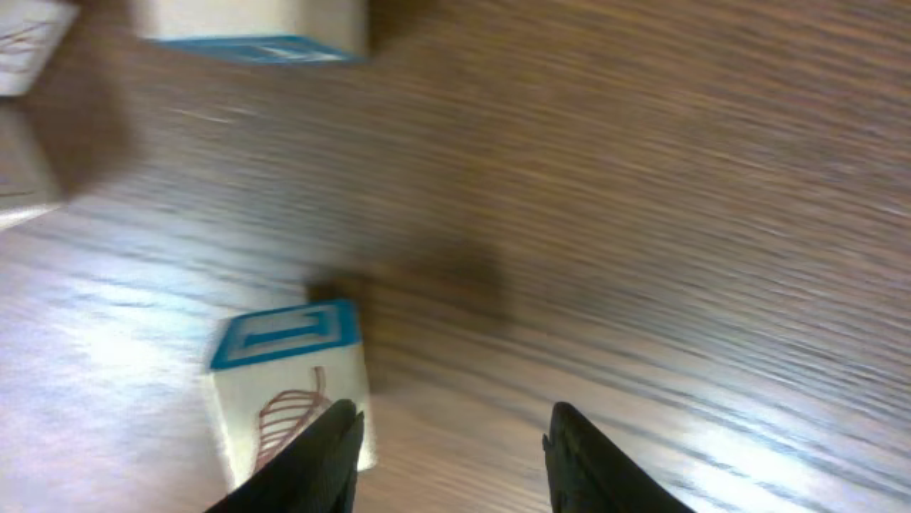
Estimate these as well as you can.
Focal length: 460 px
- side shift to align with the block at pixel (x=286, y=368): left by 3cm
